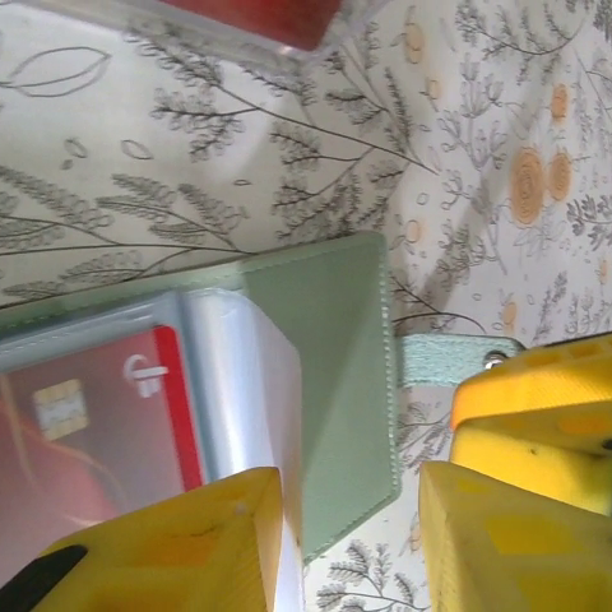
Q1. Tell me the gap between the fingertips and the reddish card at [47, 449]. Use cm. A rough figure will do.
A1. approximately 6 cm

